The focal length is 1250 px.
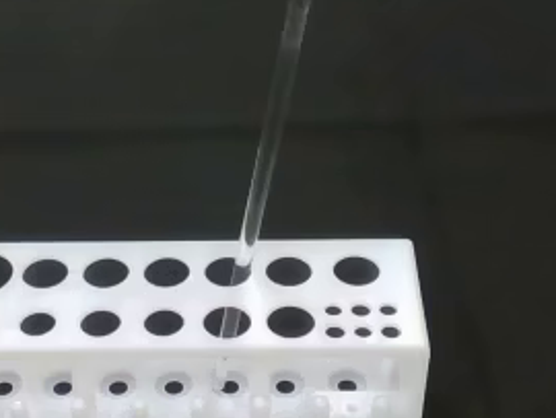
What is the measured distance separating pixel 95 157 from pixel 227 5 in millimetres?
194

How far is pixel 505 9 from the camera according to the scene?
2.997 ft

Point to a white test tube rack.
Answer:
(171, 384)

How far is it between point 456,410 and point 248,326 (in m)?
0.131

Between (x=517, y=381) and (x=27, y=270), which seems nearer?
(x=27, y=270)

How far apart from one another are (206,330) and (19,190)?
24.0 cm

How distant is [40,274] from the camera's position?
1.917 ft

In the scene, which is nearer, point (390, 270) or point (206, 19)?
point (390, 270)

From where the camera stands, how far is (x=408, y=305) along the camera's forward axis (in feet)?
1.874

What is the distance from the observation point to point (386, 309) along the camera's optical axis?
569 mm

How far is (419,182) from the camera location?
76.8cm

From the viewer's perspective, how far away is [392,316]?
56.7 cm

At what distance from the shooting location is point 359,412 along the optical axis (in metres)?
0.586

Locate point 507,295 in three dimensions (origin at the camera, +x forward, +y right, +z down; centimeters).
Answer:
(69.9, 12.5, 4.7)

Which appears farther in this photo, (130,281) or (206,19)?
(206,19)

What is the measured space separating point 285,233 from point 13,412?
8.60 inches

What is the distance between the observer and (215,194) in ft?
2.480

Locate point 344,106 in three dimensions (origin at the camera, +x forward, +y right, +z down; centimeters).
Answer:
(82.2, 4.4, -6.7)

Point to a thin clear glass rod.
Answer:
(274,112)
